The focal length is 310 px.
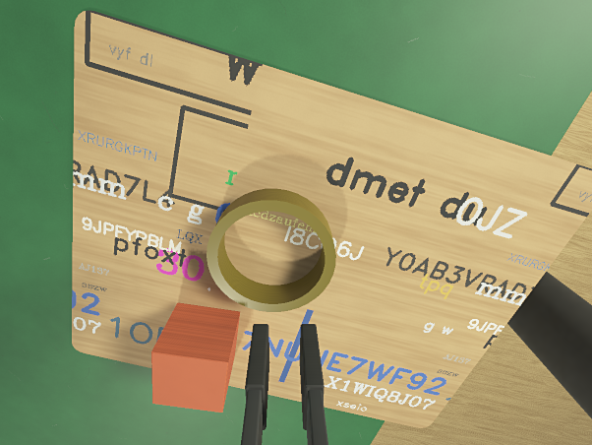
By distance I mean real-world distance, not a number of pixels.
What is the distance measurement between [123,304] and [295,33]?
0.821ft

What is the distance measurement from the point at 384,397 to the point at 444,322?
103mm

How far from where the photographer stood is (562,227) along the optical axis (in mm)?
237

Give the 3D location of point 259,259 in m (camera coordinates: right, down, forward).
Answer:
(-0.030, 0.029, 0.247)

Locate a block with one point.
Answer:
(195,357)

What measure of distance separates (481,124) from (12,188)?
0.334 meters

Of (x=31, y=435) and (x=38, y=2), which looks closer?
(x=38, y=2)

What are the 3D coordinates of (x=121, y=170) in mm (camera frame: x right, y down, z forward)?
(-125, -37, 216)

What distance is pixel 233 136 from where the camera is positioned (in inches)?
8.15

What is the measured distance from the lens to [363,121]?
0.669 feet

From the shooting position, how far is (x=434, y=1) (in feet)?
0.586

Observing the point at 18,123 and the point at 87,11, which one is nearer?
the point at 87,11

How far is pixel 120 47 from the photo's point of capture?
18.4 centimetres

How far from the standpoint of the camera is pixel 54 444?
13.73 inches

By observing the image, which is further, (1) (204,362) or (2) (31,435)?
(2) (31,435)

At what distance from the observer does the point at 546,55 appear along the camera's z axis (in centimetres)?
19.1

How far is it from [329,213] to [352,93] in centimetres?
8.3

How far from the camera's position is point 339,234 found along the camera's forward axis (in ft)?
0.781
